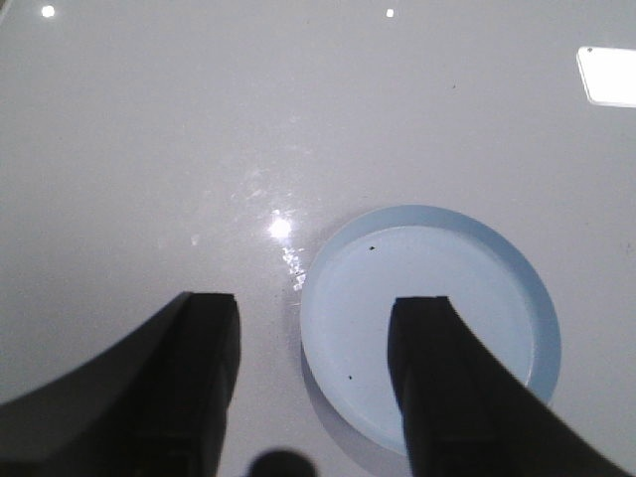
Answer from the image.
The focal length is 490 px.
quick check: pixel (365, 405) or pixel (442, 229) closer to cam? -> pixel (365, 405)
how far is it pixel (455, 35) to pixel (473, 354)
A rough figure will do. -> 0.50 m
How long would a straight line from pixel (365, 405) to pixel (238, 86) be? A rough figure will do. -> 0.31 m
